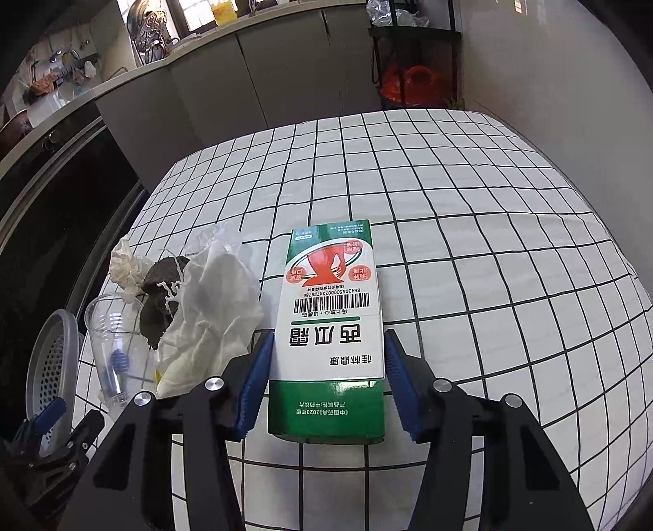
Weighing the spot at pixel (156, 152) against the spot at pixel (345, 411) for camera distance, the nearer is the spot at pixel (345, 411).
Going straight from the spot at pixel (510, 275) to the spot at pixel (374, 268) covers 12.7 centimetres.
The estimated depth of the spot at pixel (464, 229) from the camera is 19.6 centimetres.
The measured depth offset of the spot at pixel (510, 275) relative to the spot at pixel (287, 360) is 5.6 centimetres.
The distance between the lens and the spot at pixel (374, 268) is 12.7 centimetres.
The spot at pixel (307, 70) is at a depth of 76.7 centimetres.
